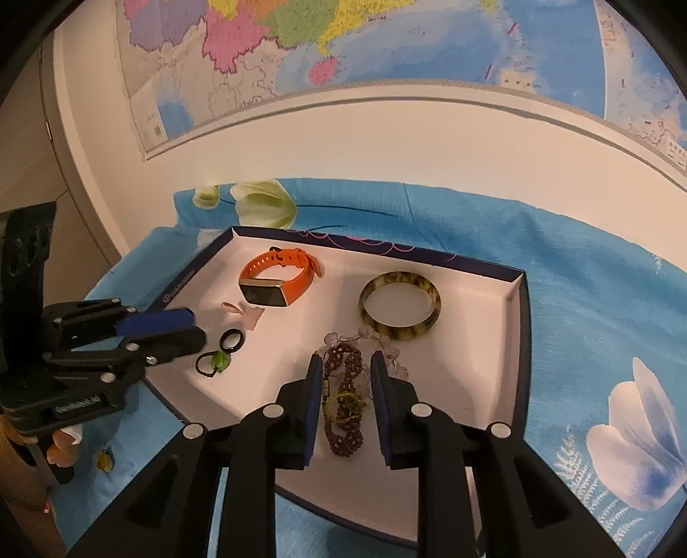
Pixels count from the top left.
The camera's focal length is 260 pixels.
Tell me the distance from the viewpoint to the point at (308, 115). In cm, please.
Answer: approximately 24.1 cm
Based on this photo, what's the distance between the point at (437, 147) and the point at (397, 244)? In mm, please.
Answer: approximately 113 mm
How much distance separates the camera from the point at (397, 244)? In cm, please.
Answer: approximately 20.2 cm
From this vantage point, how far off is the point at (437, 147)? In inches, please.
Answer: approximately 8.4 in
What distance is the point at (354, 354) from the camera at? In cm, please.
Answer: approximately 15.9 cm
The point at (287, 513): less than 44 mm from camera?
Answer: no
